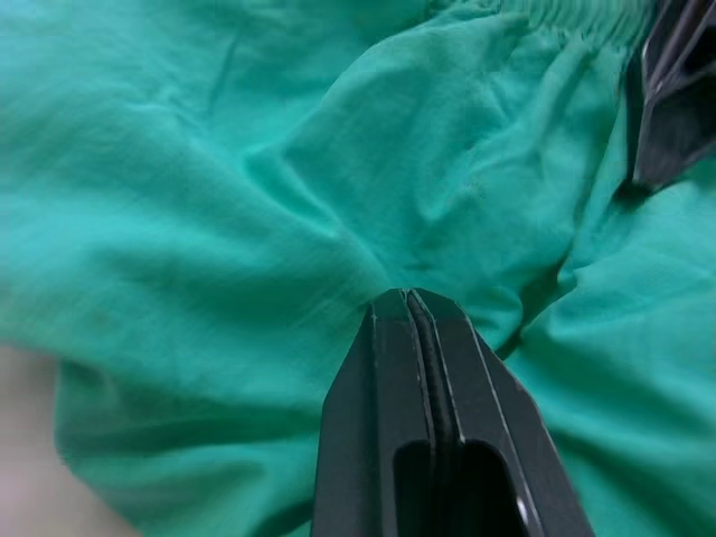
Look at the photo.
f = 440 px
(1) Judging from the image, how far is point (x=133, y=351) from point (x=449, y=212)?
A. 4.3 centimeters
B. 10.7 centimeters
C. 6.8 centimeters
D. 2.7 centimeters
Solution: C
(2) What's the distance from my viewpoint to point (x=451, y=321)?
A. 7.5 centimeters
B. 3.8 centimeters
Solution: A
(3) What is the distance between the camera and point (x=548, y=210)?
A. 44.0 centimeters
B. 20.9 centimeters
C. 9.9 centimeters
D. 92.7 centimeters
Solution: C
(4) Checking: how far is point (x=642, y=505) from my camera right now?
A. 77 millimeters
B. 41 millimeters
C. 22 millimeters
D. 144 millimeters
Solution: A
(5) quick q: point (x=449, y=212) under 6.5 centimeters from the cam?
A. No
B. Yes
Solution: A
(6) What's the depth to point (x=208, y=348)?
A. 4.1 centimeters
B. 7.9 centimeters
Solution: B
